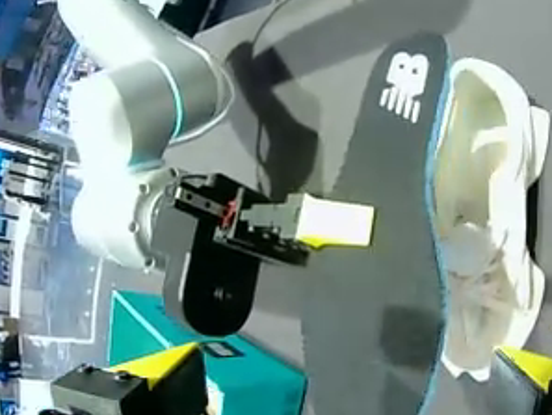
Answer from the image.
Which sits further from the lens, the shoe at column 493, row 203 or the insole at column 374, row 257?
The shoe

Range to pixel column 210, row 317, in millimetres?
270 millimetres

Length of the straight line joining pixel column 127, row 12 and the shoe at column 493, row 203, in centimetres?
45.5 centimetres

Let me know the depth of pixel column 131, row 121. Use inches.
14.1 inches

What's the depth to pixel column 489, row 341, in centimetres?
28.3 centimetres

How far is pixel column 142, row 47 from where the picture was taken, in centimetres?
40.9 centimetres

